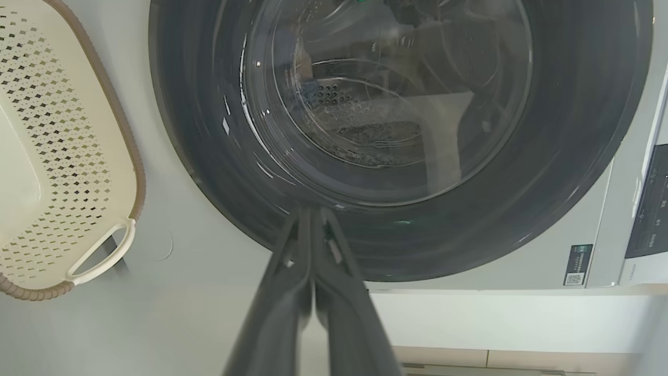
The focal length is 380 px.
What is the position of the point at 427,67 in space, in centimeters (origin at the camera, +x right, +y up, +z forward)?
(10.2, 13.0, 40.6)

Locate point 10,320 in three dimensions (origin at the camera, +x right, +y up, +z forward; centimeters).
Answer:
(-38.4, -16.0, 42.8)

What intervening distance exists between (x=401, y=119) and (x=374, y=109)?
3.3cm

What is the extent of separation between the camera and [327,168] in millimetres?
460

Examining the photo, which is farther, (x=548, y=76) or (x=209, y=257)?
(x=209, y=257)

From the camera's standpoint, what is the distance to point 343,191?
0.459 meters

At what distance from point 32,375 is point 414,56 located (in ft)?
1.968

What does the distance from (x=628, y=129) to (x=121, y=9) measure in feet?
1.664

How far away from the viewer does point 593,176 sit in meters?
0.365

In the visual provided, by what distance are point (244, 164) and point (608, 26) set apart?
14.16 inches

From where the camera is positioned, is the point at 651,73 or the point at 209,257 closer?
the point at 651,73

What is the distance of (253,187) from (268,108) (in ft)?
0.309

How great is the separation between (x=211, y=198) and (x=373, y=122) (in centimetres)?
21.0

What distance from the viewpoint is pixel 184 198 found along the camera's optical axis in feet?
1.603

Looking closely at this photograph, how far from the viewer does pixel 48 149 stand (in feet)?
1.444

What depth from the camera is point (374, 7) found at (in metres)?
0.382

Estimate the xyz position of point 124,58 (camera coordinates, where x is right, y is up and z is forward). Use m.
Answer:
(-0.238, 0.146, 0.399)

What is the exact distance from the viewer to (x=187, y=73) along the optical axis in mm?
370

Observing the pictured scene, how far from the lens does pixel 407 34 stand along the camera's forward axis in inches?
15.49

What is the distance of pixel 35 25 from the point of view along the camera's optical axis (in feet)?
1.168
